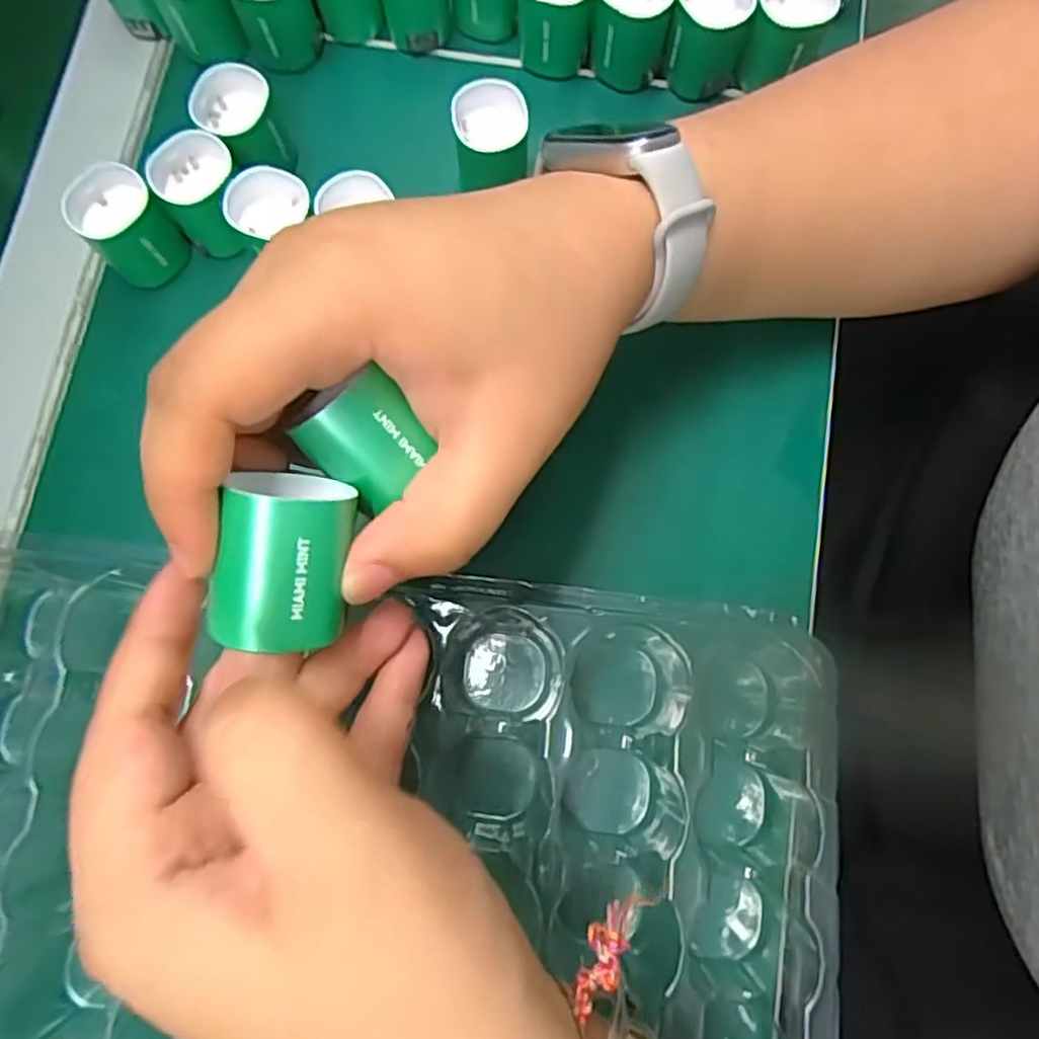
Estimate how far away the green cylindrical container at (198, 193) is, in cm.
27.8
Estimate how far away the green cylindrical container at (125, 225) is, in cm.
27.5
